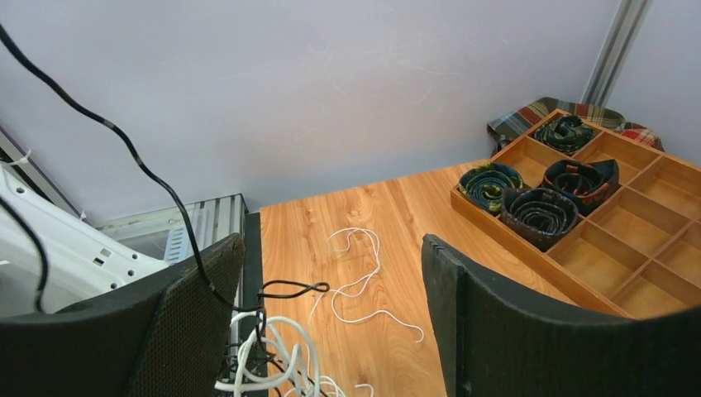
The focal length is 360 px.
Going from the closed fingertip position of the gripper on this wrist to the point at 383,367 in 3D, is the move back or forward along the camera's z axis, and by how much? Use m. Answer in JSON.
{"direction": "forward", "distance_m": 0.288}

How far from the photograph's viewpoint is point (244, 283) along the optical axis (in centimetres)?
55.8

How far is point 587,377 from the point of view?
2.04 inches

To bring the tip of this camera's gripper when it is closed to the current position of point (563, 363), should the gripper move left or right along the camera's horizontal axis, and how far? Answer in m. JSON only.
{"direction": "right", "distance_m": 0.039}

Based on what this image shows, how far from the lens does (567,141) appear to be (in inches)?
22.23

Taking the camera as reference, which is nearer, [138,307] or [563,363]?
[563,363]

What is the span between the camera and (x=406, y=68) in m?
0.596

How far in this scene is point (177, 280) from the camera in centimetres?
9.2

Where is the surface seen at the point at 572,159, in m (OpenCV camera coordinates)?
(0.350, -0.058, 0.547)

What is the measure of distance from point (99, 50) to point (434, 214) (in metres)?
0.558

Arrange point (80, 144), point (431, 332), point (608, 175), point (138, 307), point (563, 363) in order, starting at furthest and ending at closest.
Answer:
point (80, 144)
point (608, 175)
point (431, 332)
point (138, 307)
point (563, 363)

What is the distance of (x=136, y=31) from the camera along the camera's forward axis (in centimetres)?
47.9

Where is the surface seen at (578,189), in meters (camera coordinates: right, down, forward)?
(0.339, -0.010, 0.518)

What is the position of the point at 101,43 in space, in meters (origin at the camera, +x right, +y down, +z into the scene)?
(-0.336, -0.209, 0.481)

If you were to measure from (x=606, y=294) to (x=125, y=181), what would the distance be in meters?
0.776

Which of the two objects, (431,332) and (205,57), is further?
(205,57)

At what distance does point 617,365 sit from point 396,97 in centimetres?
61.7

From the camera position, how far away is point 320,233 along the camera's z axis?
60.7 centimetres

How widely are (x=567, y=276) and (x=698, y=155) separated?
0.333 m

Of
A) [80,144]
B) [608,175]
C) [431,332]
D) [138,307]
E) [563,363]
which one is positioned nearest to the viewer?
[563,363]

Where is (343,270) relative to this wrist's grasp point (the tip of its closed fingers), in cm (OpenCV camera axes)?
(0.0, 9.5, 39.8)

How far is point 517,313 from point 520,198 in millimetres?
506

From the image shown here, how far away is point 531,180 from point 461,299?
58.0 cm

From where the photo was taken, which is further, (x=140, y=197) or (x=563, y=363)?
(x=140, y=197)

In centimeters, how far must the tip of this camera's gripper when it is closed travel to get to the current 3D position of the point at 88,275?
29.3

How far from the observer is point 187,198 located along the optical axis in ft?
2.248

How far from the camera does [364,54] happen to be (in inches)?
22.27
